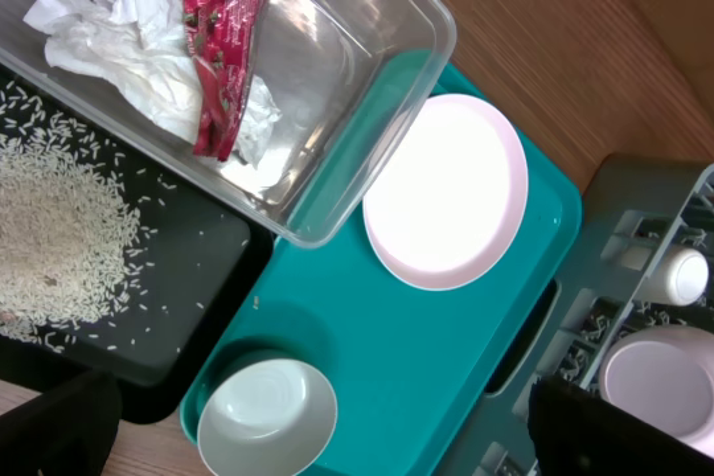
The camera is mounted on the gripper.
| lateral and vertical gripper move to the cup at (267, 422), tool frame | left 5.7 cm and down 26.7 cm |
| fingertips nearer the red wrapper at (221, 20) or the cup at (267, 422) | the red wrapper |
